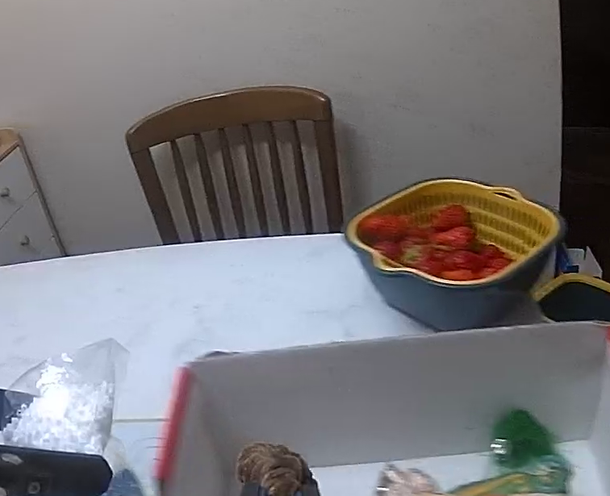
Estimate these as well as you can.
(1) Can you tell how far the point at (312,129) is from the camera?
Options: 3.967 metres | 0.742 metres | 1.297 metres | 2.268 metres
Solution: 1.297 metres
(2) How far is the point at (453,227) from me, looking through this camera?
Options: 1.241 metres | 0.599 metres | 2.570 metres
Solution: 0.599 metres
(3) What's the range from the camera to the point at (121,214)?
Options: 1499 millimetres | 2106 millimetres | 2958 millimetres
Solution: 1499 millimetres
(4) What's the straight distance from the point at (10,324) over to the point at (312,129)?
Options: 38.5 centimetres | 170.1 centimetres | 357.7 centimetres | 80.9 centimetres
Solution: 80.9 centimetres
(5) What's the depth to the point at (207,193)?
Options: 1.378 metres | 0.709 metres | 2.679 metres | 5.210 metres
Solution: 1.378 metres
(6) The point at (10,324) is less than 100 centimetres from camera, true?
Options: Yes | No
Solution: Yes
